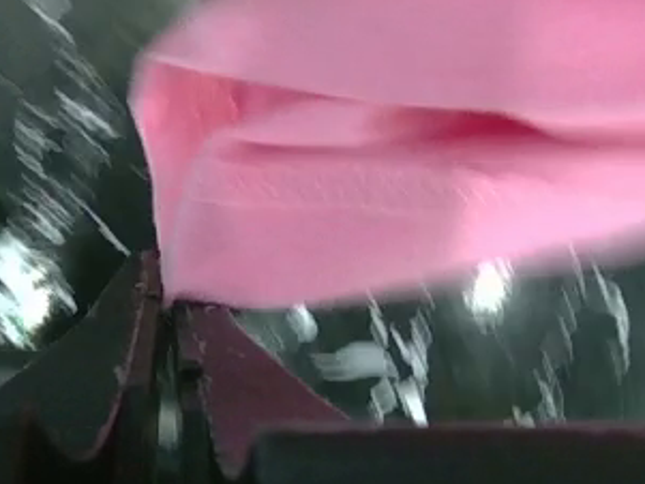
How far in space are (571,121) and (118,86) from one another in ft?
0.396

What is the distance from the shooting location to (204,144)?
0.138m

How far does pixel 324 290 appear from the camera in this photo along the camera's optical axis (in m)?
0.160

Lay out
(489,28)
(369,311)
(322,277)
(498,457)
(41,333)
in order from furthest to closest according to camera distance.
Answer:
(41,333)
(369,311)
(322,277)
(489,28)
(498,457)

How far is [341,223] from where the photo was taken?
14.7 cm

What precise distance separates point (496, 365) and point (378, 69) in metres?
0.144

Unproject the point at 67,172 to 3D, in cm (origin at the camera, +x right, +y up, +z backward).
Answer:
(-7.3, 2.0, -23.2)

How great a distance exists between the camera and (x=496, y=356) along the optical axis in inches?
9.95

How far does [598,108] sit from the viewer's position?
132mm

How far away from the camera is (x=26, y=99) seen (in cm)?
21.7

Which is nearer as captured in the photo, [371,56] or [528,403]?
[371,56]

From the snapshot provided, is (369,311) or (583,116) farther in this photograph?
(369,311)

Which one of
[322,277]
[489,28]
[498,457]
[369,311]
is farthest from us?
[369,311]

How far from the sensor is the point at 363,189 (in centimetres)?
14.2

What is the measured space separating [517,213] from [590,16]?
0.115 feet

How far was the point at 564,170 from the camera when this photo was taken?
0.463 feet

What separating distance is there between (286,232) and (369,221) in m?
0.014

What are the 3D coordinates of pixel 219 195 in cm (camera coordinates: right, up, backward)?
(-1.8, 0.8, -14.2)

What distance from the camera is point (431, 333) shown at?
0.822ft

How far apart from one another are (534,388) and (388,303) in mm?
50

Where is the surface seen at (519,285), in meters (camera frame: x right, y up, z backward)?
(0.051, -0.011, -0.235)

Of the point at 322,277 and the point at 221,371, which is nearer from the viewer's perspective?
the point at 221,371

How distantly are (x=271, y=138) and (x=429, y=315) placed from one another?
0.402 feet
